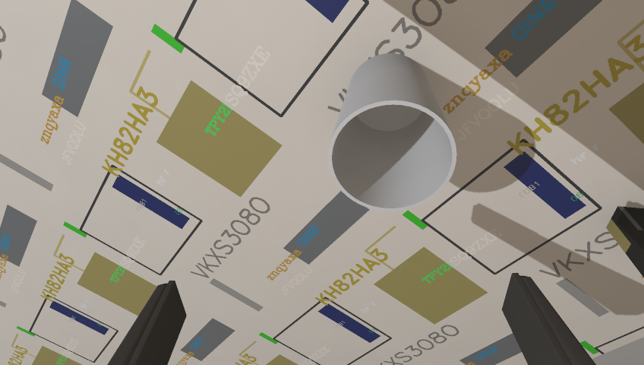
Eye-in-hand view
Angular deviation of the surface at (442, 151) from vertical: 2°
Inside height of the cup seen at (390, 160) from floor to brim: 76 mm
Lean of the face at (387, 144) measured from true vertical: 2°
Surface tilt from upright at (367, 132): 2°
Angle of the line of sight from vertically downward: 34°
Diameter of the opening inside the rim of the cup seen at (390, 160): 50 mm
